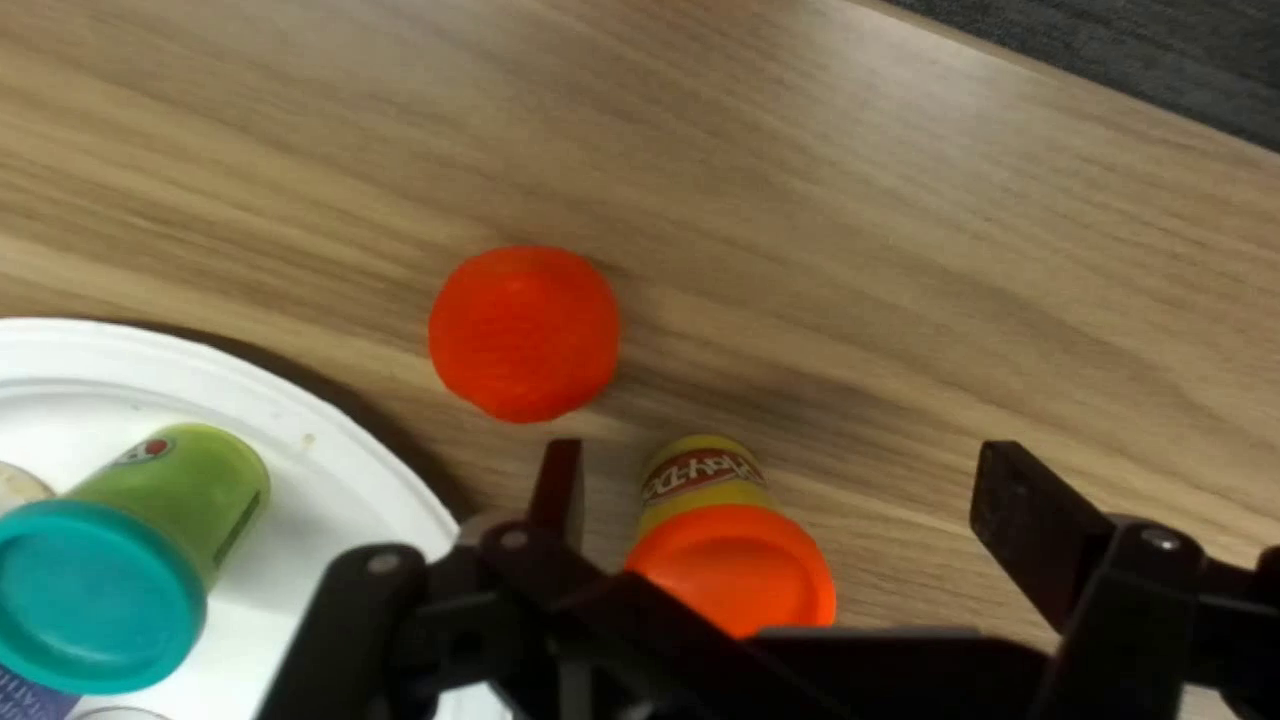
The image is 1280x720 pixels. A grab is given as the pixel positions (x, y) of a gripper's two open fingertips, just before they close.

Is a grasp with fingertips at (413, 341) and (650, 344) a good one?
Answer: Yes

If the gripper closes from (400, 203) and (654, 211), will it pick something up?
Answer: No

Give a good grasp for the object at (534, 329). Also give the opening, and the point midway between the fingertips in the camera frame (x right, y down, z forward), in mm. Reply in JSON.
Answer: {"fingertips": [[402, 274], [656, 359]], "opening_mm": 67, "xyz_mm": [-28, -12, 186]}

